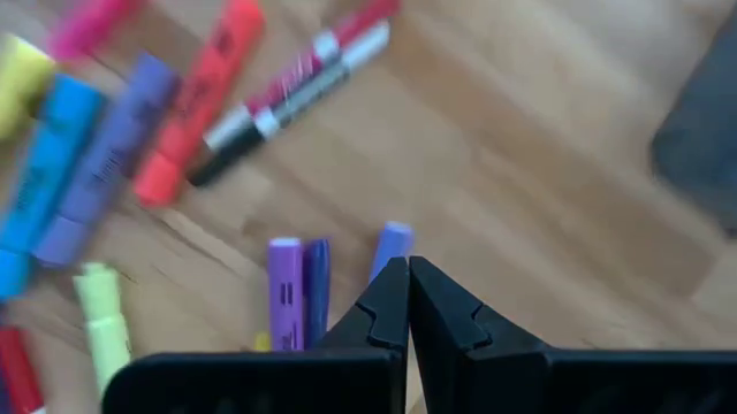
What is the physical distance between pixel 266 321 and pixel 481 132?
169 millimetres

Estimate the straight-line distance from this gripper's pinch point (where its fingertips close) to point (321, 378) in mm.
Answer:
75

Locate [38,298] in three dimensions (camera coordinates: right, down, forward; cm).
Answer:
(-18.6, 5.0, 20.3)

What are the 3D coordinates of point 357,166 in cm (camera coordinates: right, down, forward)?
(-1.1, -2.4, 21.8)

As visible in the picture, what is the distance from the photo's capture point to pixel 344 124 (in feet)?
0.709

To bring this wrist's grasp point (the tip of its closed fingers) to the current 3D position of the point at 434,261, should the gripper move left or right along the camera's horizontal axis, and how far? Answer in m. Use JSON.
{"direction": "right", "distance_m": 0.025}

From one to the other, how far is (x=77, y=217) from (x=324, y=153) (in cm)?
13.2

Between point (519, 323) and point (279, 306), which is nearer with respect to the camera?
point (279, 306)

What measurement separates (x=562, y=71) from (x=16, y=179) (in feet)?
1.040

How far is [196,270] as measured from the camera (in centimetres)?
21.1

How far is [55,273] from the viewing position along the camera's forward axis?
20.3 centimetres

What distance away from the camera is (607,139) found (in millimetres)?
232

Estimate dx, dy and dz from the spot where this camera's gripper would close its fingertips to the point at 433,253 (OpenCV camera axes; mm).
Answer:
(24, 9, 115)

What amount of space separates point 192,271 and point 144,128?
8.2 centimetres

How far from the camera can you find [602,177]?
0.233 meters

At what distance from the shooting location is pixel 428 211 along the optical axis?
0.731 feet

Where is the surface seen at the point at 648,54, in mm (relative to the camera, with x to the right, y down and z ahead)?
(172, -97, 233)

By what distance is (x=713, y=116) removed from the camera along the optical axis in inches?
9.27

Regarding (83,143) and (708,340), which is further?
(708,340)

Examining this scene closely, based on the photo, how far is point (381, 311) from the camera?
0.071 m

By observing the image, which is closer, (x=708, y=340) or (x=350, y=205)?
(x=350, y=205)

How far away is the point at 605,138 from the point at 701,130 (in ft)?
0.209

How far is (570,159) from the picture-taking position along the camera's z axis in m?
0.230

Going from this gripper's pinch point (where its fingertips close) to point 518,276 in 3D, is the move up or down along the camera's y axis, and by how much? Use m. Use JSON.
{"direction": "down", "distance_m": 0.024}

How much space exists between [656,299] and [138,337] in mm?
319
